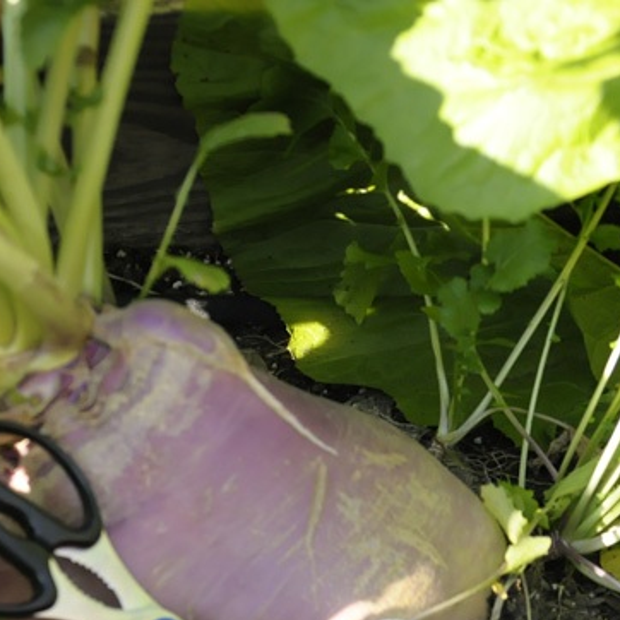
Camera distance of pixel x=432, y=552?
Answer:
approx. 31.1 inches
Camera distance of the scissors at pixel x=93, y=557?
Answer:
approx. 29.3 inches
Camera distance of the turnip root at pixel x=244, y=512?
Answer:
approx. 30.5 inches
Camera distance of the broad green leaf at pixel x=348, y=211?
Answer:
approx. 38.8 inches
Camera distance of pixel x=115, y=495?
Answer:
approx. 30.0 inches
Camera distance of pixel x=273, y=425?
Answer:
approx. 31.0 inches
